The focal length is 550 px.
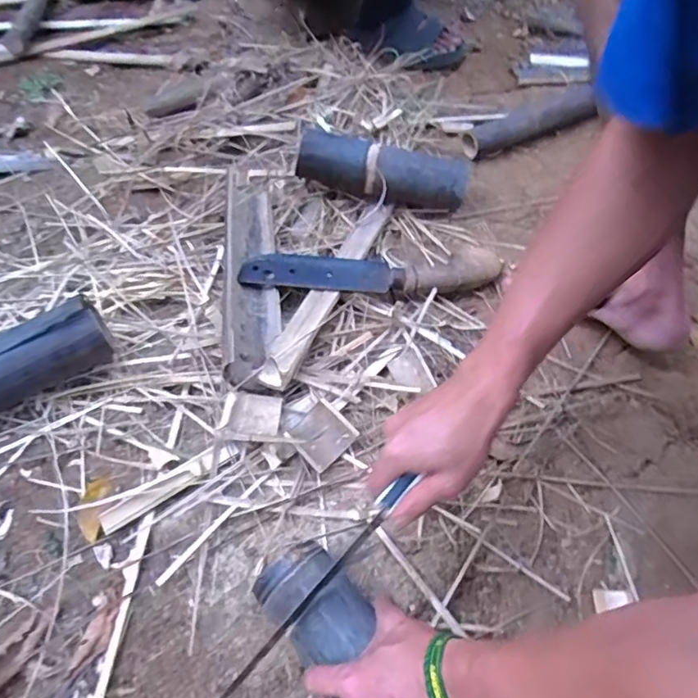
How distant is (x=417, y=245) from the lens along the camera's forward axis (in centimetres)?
87.8

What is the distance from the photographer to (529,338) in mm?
421

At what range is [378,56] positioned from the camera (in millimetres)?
1057

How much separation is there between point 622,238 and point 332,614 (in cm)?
39.0

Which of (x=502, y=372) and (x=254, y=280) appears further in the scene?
(x=254, y=280)

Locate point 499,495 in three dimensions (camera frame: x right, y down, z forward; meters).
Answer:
(0.167, 0.162, 0.626)

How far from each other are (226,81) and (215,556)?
0.929m

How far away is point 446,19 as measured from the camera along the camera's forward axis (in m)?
1.295

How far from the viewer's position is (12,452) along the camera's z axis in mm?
654

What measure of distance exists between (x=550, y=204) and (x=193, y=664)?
2.681 ft

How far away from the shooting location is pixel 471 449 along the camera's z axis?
0.433 m

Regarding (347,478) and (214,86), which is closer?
(347,478)

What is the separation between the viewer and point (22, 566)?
1.908 feet

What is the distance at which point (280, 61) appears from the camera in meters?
1.113

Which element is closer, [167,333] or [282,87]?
[167,333]

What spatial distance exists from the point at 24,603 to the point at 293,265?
50.7cm

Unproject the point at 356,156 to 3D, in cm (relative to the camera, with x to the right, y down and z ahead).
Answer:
(1.2, -30.0, 83.9)

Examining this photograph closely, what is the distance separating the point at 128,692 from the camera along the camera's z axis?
517 millimetres

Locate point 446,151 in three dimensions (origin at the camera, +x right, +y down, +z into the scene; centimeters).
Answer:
(17.9, -36.5, 100.2)

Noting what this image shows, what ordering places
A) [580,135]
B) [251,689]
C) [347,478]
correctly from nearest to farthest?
[251,689]
[347,478]
[580,135]

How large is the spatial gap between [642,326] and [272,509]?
1.632 feet

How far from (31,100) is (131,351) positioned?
2.731 feet

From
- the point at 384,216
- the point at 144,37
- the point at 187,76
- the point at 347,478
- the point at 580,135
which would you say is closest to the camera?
the point at 347,478
